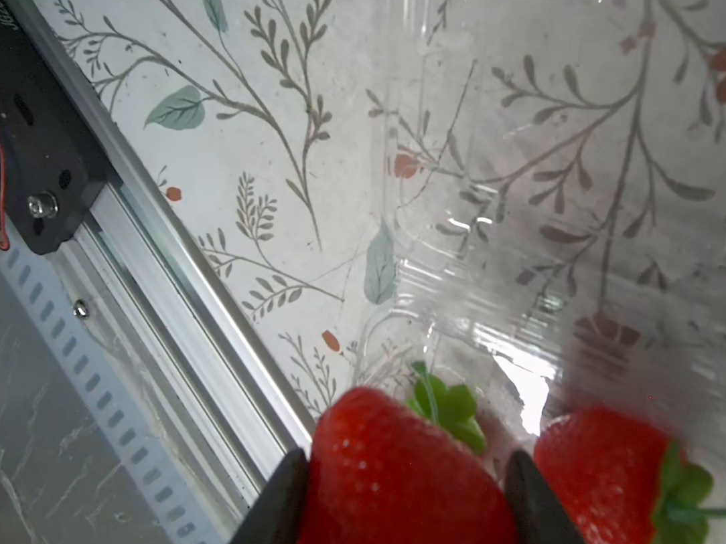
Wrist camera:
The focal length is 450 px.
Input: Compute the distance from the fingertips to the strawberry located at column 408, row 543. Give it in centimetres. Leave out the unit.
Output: 2.6
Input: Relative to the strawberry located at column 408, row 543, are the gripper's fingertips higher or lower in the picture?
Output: higher
